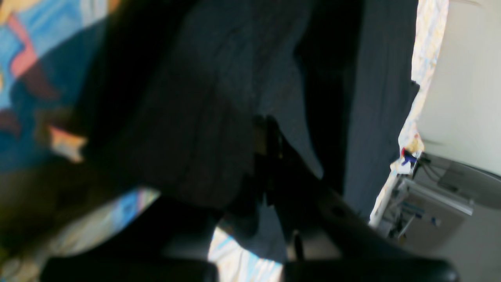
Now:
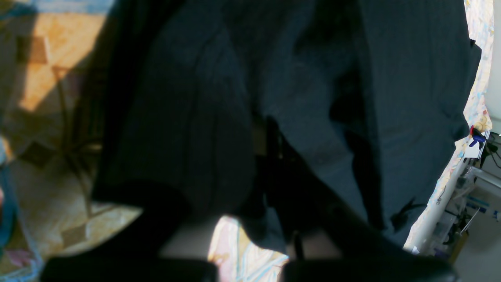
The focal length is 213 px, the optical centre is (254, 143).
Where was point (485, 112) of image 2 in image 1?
[416, 136]
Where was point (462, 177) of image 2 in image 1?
[396, 189]
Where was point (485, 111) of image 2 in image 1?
[417, 134]
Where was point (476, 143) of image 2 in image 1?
[408, 162]
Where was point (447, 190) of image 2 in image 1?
[383, 203]
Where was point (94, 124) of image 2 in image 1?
moved
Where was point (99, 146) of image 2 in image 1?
moved
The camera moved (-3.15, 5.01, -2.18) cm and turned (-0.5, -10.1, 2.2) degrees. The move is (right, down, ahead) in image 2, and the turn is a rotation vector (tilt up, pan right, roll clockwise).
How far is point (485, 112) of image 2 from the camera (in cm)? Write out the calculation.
Match in image 1: (416, 136)
Lens distortion: too large to triangulate
Estimated depth ~ 83.1 cm
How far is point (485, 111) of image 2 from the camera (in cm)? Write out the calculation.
Match in image 1: (417, 134)
Lens distortion: too large to triangulate
Estimated depth ~ 82.8 cm
